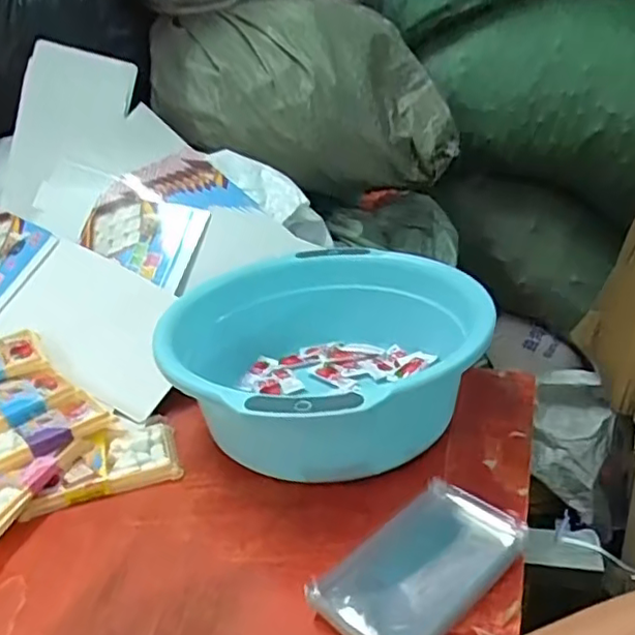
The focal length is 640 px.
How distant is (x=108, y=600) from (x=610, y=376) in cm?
85.8

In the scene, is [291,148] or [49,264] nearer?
[49,264]

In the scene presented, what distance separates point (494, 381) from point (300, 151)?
40.4 centimetres

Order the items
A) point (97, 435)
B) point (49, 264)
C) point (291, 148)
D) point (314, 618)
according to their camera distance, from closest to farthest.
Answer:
point (314, 618) → point (97, 435) → point (49, 264) → point (291, 148)

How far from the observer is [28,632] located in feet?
1.413

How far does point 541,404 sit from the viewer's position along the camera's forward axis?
1079 mm

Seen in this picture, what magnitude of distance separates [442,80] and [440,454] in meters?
0.723

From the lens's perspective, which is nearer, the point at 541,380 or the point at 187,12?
the point at 187,12

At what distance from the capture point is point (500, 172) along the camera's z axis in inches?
42.41

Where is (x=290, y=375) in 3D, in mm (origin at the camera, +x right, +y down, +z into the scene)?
(-29, 62, 681)

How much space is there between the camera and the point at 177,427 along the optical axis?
612mm

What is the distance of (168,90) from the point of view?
83.9 cm

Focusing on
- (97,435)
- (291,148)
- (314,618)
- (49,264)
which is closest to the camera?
(314,618)

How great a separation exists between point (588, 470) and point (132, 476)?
2.528 ft

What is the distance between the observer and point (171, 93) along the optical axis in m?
0.838

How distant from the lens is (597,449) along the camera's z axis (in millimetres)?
1018

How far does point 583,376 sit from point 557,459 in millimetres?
142

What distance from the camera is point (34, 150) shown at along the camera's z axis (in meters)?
0.810

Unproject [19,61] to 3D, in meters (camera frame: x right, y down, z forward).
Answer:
(-0.382, -0.327, 0.820)

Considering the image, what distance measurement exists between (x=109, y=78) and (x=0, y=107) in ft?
0.581

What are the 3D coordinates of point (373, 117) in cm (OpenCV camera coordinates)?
(7.5, -26.8, 86.3)

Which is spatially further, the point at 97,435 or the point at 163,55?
the point at 163,55

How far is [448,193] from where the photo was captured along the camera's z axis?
1.131 m
